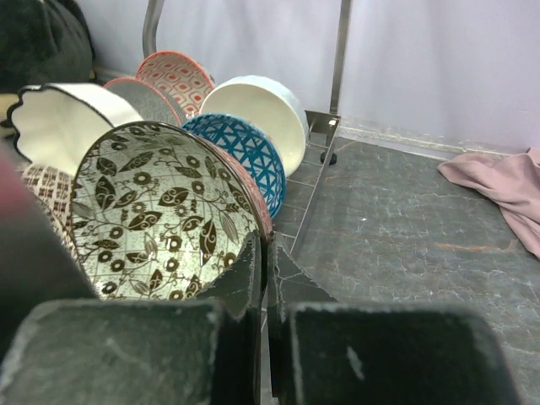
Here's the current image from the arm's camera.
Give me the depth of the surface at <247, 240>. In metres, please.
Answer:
about 0.129 m
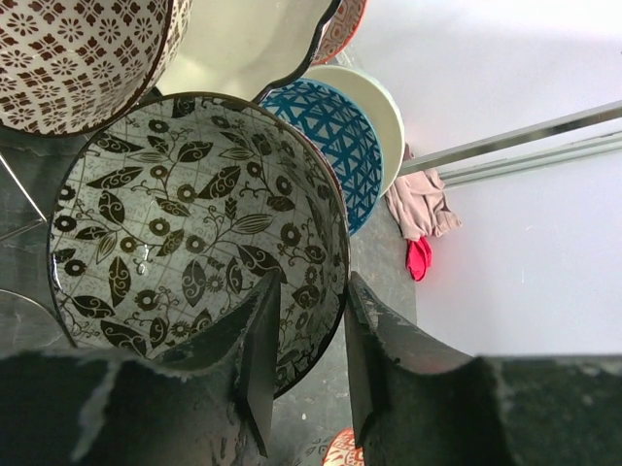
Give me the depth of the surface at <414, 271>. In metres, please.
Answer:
about 0.745 m
